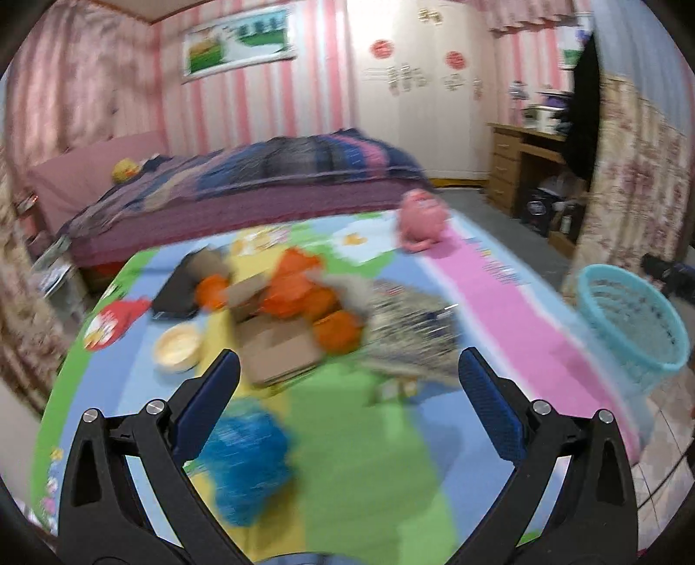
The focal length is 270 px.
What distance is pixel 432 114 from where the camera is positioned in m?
2.16

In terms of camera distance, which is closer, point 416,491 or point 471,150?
point 416,491

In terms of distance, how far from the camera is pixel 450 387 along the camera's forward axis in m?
0.20

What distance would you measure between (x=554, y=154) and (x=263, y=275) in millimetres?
1856

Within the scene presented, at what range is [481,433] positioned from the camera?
16.3 cm

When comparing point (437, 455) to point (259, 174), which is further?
point (259, 174)

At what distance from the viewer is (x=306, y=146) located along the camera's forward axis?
1325 millimetres

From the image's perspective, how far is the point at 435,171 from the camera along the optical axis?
2.47 meters

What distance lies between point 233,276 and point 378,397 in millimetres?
268

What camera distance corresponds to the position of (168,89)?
2.02m

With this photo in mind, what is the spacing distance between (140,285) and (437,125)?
267.8 centimetres

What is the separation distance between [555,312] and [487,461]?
0.719ft

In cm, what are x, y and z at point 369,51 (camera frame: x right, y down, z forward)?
(19.7, -202.3, 177.3)

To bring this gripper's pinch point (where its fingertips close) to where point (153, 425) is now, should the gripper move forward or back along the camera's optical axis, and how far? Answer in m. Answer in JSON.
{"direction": "back", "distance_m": 0.079}

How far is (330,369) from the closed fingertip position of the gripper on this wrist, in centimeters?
11.2

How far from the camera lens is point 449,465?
0.15 metres

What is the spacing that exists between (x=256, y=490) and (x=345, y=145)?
1330 millimetres

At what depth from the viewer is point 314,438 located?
176mm

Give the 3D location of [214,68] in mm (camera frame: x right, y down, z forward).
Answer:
(-1479, -2312, 2029)

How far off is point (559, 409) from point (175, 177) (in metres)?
1.64

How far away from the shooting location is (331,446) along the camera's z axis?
17.0cm

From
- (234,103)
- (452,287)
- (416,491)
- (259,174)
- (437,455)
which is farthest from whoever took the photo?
(234,103)

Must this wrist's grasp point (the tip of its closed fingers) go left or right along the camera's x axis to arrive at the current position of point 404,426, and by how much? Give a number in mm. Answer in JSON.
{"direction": "right", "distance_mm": 44}

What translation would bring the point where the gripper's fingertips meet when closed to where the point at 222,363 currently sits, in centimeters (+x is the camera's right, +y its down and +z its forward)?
(-4.7, -0.2, -4.0)

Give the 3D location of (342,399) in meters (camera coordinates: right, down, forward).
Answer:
(-0.004, 0.100, 0.204)

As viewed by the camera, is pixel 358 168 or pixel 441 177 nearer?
pixel 358 168

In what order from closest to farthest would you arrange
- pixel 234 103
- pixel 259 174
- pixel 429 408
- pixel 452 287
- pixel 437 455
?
pixel 437 455
pixel 429 408
pixel 452 287
pixel 259 174
pixel 234 103
